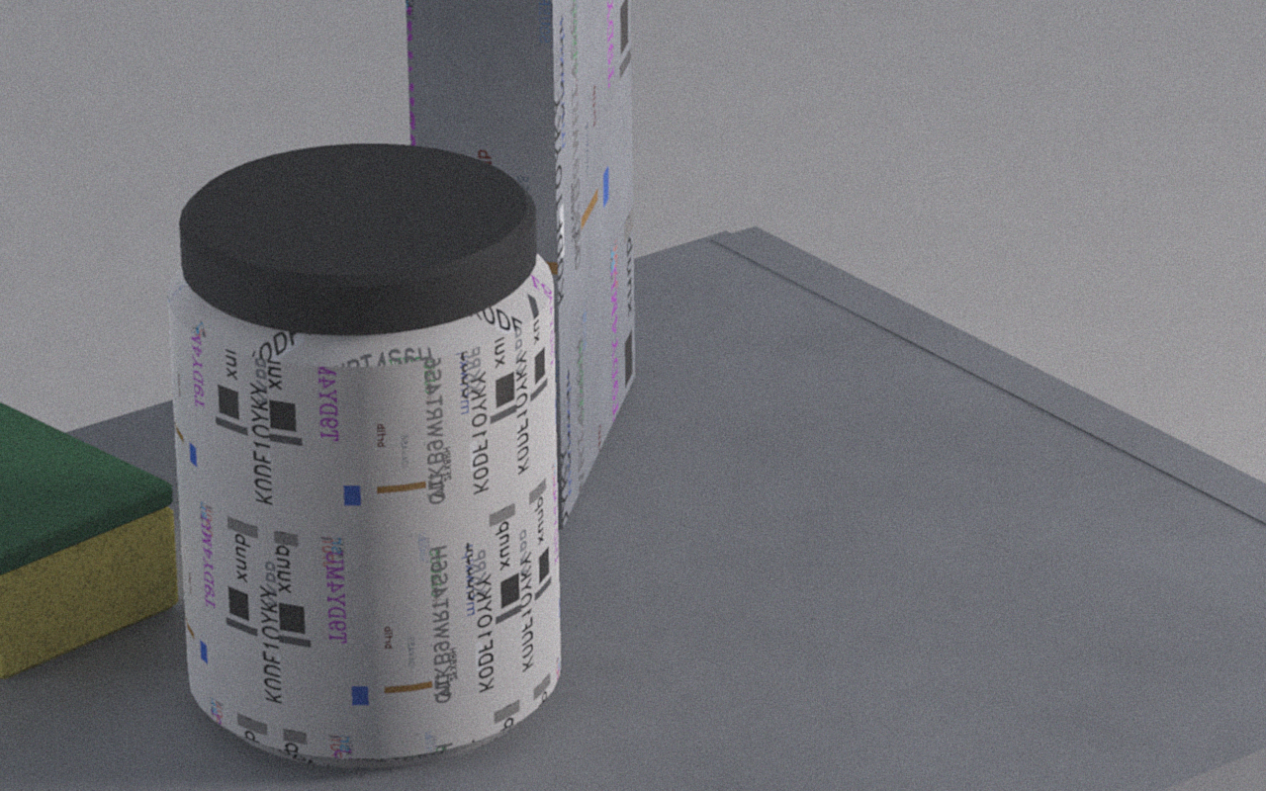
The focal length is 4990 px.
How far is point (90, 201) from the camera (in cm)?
225.9
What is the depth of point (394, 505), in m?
1.132
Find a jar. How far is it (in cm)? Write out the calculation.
Location: (366, 454)
Edges: (357, 143), (369, 767)
Apparent size = sqrt((369 - 357)**2 + (767 - 143)**2) = 624 px
Physical size ~ 14.7 cm
Depth = focal length * physical size / apparent size = 4990 * 14.7 / 624 = 117.6 cm
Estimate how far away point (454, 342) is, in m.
1.123
